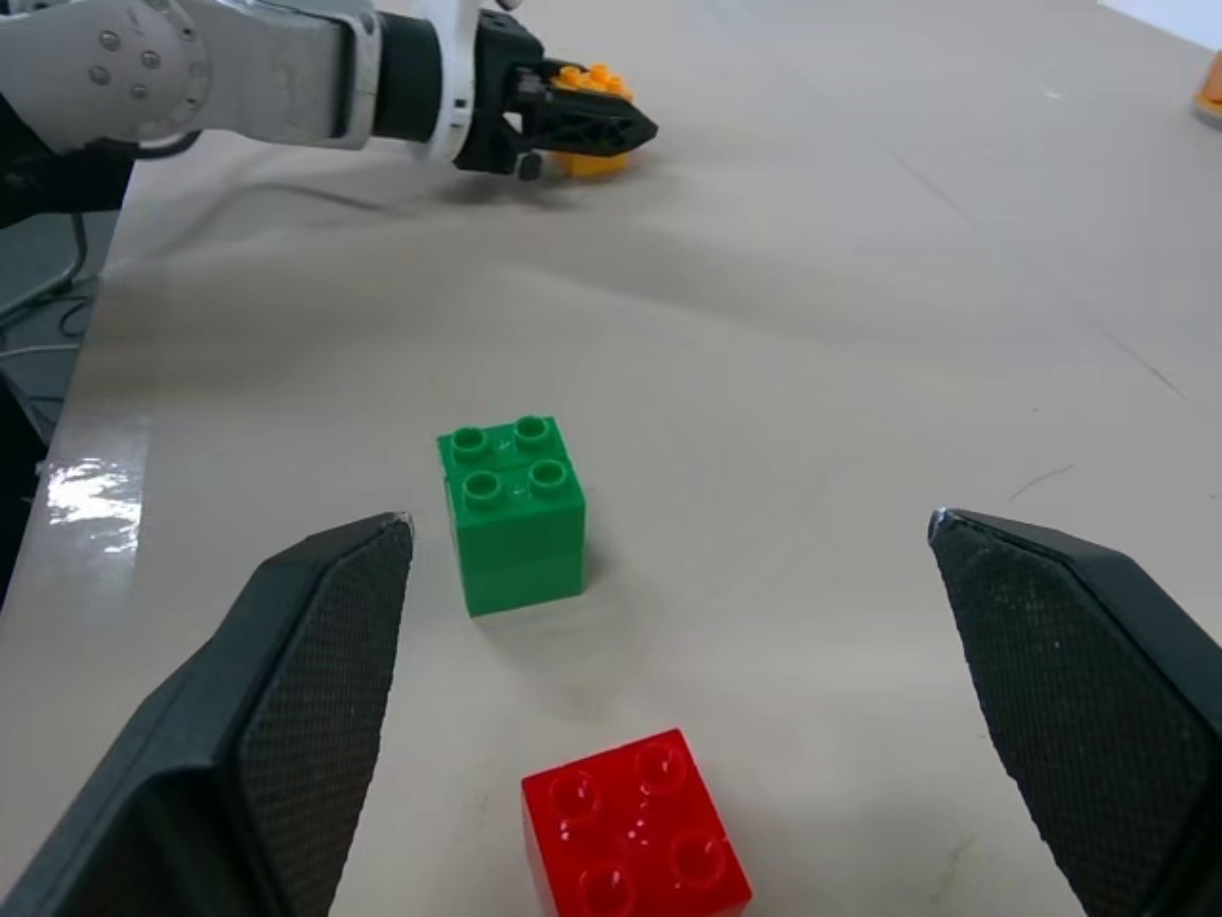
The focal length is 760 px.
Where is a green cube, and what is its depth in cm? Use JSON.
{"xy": [516, 495], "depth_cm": 17.5}
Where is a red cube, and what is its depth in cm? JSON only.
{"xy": [625, 835], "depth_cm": 12.2}
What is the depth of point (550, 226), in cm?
33.2
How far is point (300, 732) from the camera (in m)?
0.066
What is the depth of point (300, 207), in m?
0.333
